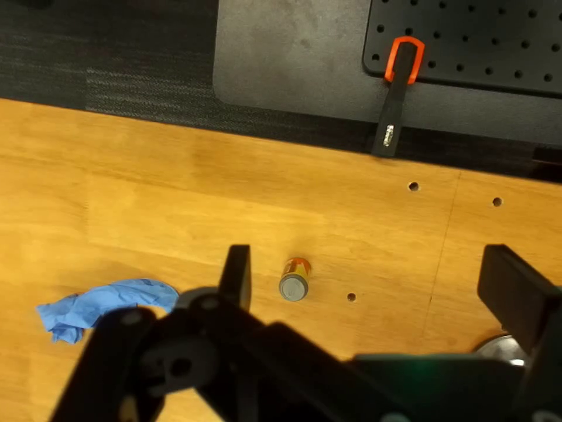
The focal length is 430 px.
which is deeper pixel (428, 78) or pixel (34, 340)
Answer: pixel (34, 340)
How far does the camera sit from pixel (519, 327) (centimeters)?
Answer: 13.3
Compute the depth of pixel (413, 369) in camera coordinates. In centimeters, please.
Answer: 9.1
